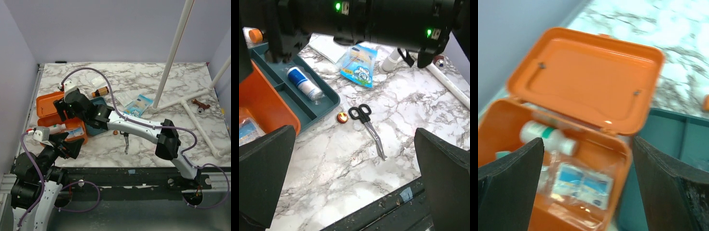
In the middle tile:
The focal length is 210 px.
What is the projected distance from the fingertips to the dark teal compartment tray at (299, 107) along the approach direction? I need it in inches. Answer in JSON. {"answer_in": 7.9}
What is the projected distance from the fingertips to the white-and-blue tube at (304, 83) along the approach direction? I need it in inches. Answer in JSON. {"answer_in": 9.6}
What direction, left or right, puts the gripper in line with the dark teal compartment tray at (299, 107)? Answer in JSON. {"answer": "left"}
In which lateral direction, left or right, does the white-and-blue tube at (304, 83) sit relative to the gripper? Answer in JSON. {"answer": "left"}
